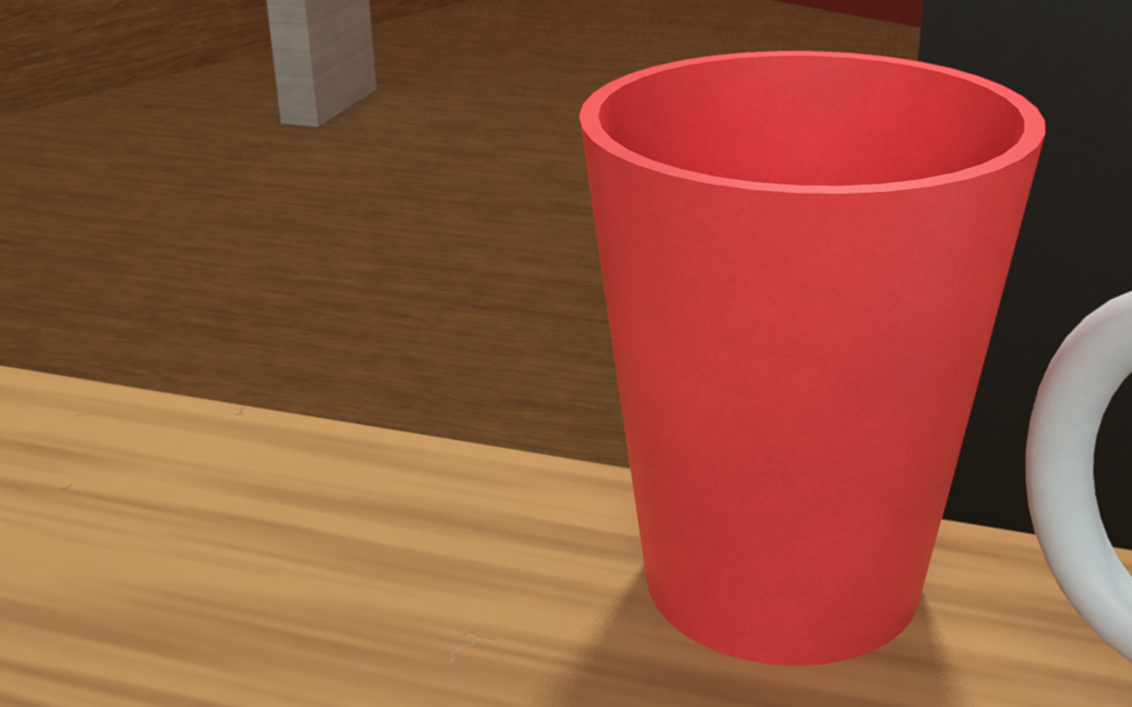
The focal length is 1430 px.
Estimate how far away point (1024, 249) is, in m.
1.442
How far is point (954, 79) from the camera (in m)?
0.248
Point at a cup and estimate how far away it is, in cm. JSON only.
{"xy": [800, 327], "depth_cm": 21.2}
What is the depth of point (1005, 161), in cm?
20.9
